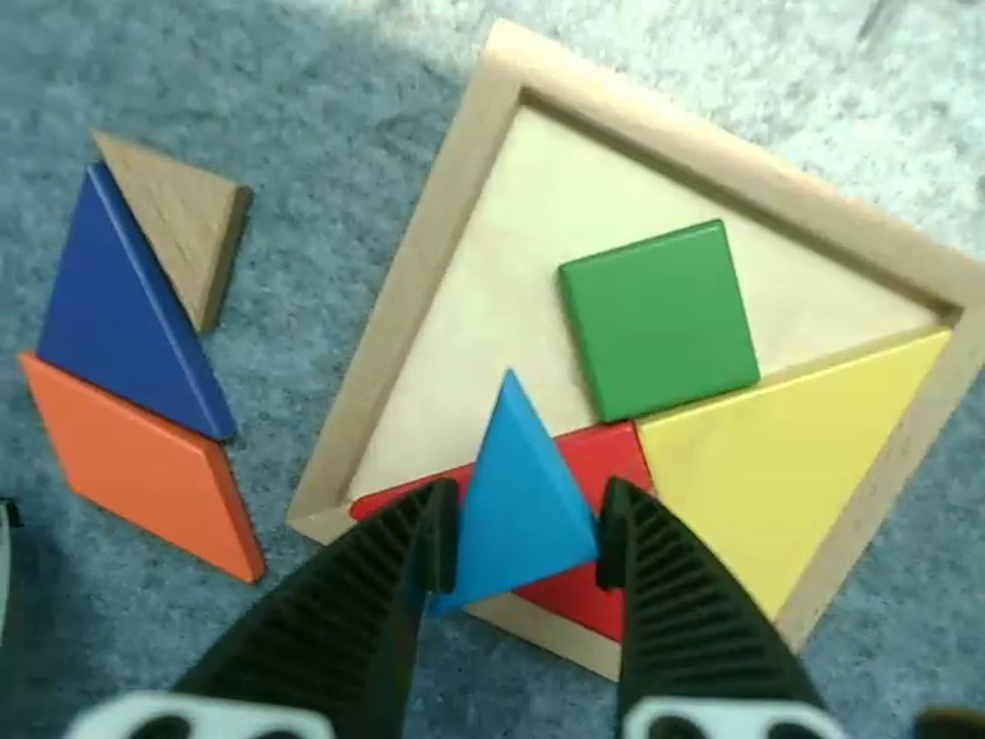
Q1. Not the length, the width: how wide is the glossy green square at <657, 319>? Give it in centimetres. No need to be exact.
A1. 3cm

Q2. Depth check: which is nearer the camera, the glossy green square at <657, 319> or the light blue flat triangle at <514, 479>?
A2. the light blue flat triangle

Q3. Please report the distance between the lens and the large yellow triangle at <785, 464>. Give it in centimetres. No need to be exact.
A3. 15cm

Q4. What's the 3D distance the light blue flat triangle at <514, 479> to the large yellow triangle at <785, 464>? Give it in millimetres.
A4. 69mm

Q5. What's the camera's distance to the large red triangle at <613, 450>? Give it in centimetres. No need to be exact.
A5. 15cm

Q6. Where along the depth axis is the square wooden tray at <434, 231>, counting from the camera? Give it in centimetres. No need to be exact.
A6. 15cm

